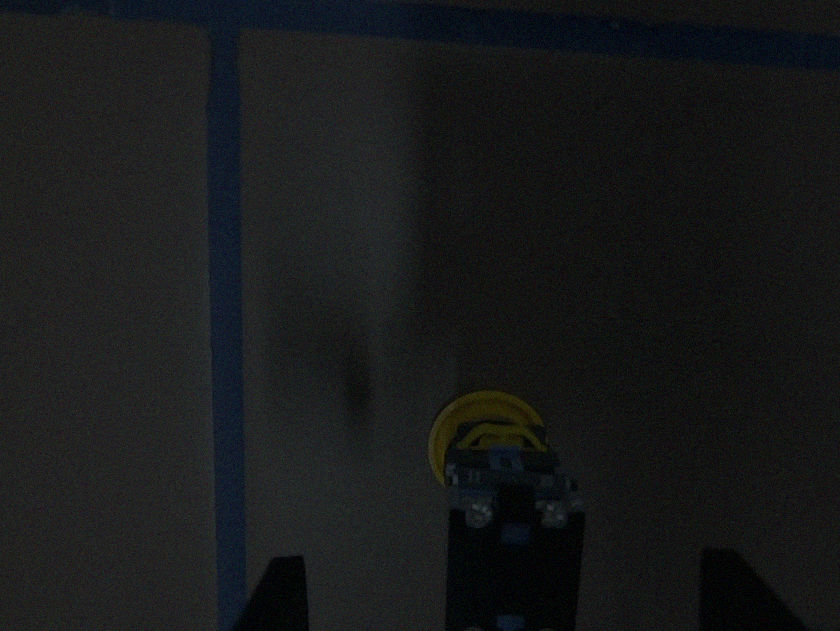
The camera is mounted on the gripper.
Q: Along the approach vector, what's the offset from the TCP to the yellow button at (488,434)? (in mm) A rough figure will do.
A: 26 millimetres
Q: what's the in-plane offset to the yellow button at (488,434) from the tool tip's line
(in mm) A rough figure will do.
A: left: 1 millimetre and up: 27 millimetres
